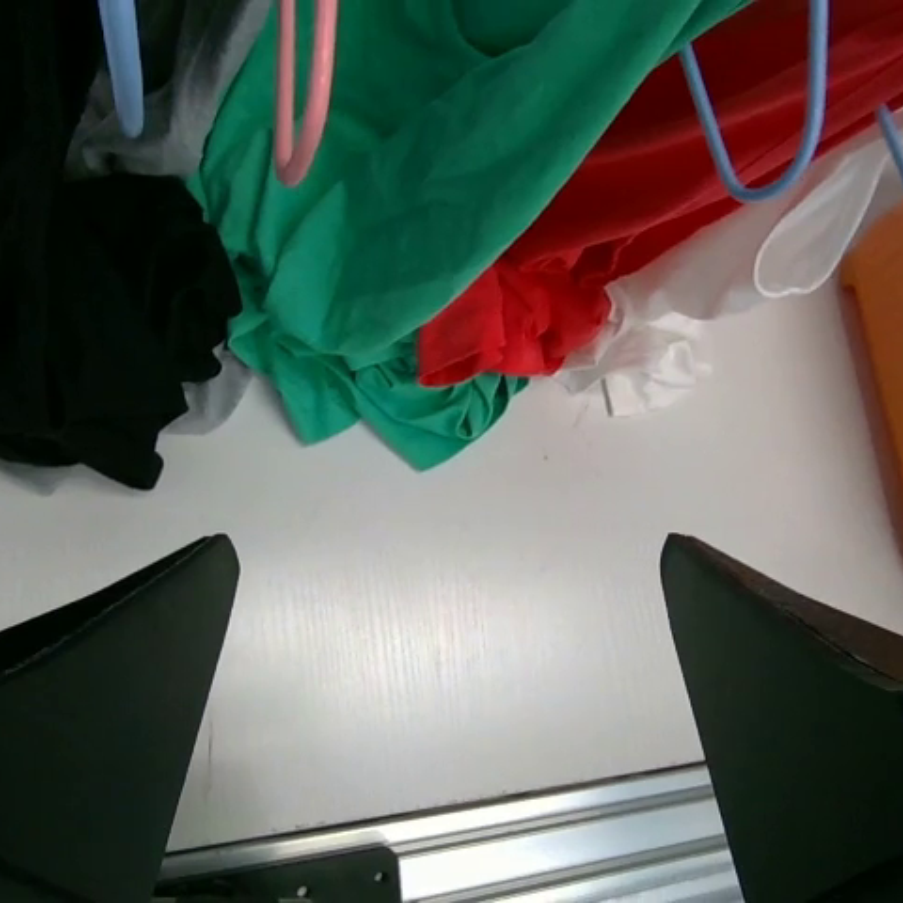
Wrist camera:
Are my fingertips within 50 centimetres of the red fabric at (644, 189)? Yes.
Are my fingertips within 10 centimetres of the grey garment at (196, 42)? No.
